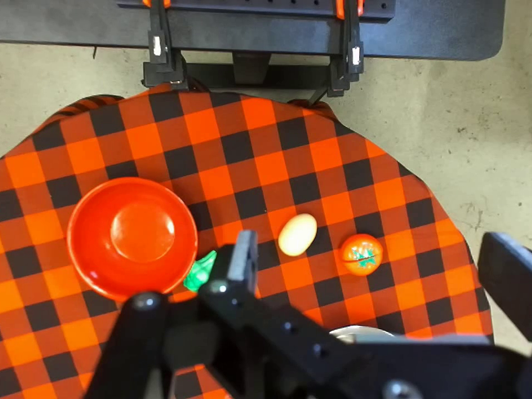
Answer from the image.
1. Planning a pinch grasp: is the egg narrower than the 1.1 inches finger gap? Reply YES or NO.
NO
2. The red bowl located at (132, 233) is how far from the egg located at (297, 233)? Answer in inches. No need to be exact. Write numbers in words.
nine inches
